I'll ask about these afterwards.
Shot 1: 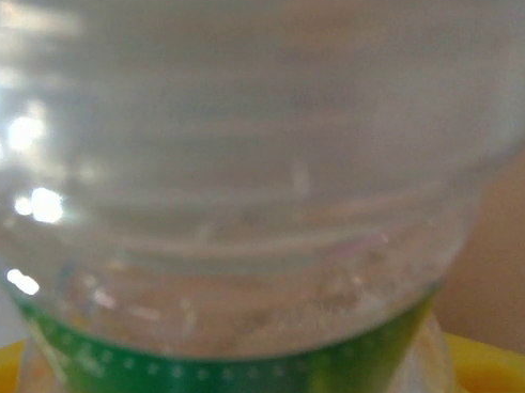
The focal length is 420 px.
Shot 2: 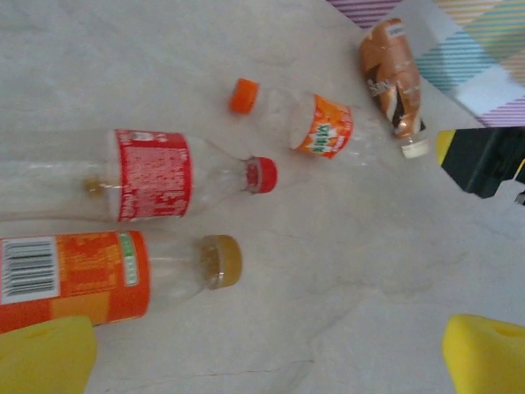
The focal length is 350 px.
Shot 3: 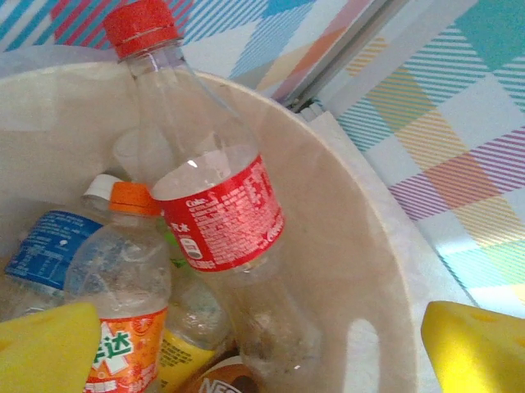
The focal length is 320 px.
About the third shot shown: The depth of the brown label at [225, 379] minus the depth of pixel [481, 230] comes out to -0.344 m.
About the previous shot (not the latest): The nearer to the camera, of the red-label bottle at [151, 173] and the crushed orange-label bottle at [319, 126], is the red-label bottle.
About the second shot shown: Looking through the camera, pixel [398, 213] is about 0.422 m away.
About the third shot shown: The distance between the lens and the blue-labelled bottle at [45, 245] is 0.197 m.
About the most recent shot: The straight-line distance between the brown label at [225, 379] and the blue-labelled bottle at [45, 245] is 0.147 m.
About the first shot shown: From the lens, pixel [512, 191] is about 0.236 m away.
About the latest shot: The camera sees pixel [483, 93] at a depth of 0.455 m.
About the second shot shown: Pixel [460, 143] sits 0.301 m from the camera.
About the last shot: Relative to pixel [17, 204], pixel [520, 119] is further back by 0.254 m.
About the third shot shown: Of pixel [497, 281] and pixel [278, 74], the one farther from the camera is pixel [497, 281].
